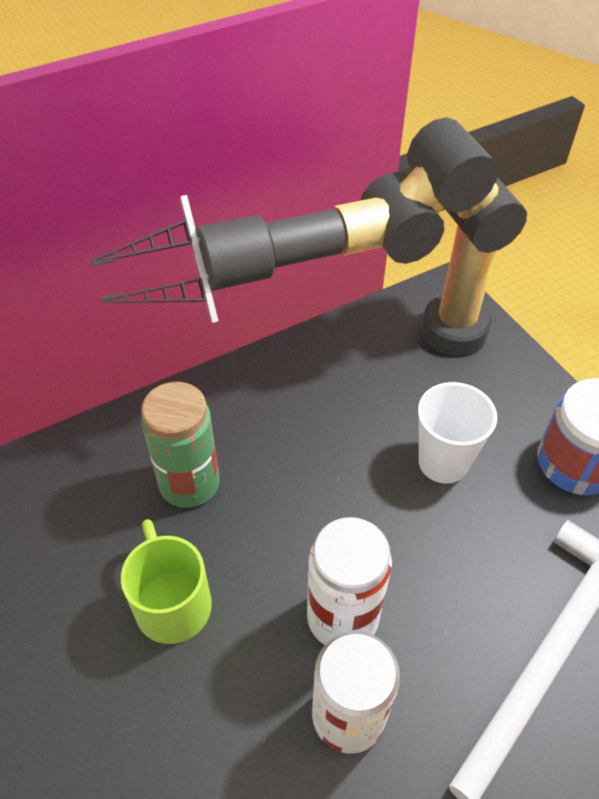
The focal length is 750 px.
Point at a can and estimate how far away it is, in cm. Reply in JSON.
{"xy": [353, 690], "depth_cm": 57.4}
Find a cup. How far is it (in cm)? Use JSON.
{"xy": [454, 423], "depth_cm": 83.5}
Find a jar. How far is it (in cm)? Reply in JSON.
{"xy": [181, 443], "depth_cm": 71.2}
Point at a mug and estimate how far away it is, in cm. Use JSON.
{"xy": [166, 586], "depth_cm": 75.0}
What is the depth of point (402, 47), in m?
0.956
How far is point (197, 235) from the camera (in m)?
0.705
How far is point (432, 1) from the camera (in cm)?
306.1
